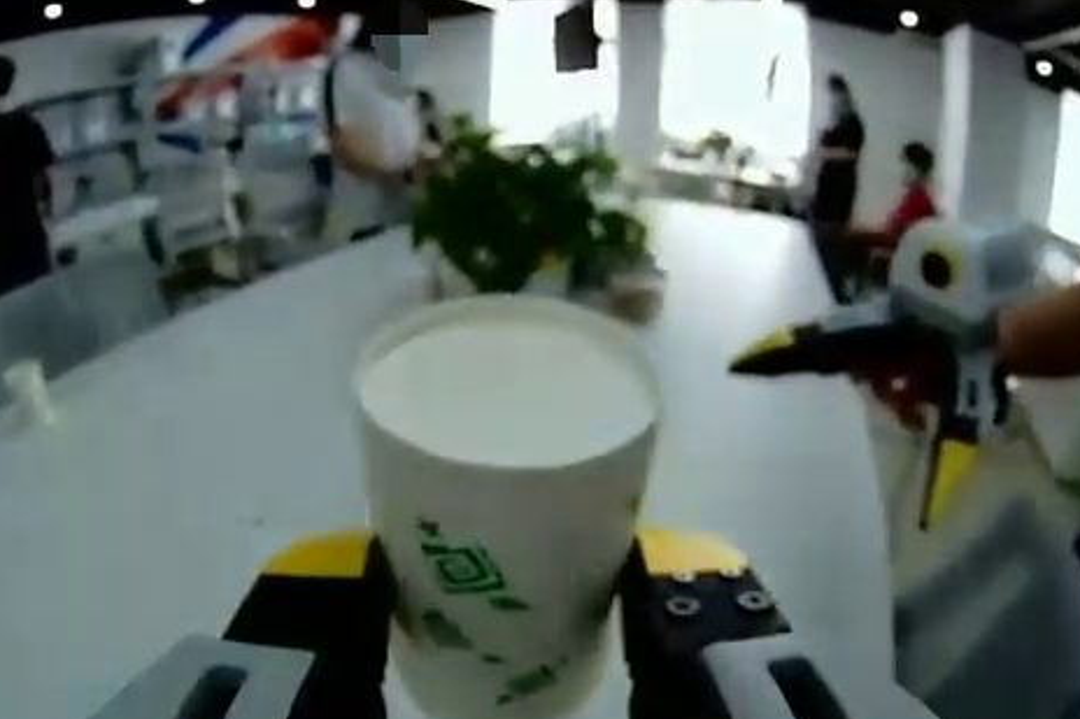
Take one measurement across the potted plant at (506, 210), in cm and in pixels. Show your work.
True span ~ 39.4 cm
Endpoints: (418, 191), (648, 243)
Apparent span = sqrt((648 - 418)**2 + (243 - 191)**2) = 236 px
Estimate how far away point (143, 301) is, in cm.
82.1
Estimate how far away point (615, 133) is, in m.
5.204
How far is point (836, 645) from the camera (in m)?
0.261
